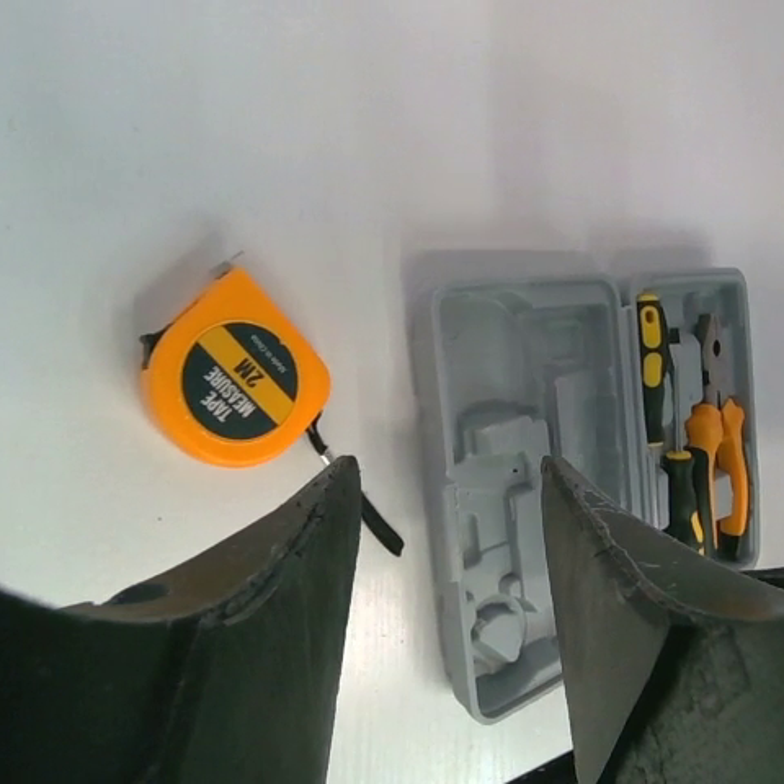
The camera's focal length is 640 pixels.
For the tape measure, what's the left/right correction for the gripper? Report lengths in cm. Use signs: + is right.
-7.5

How far is the tool case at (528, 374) from the end effector fingertips? Report lengths in cm.
17.7

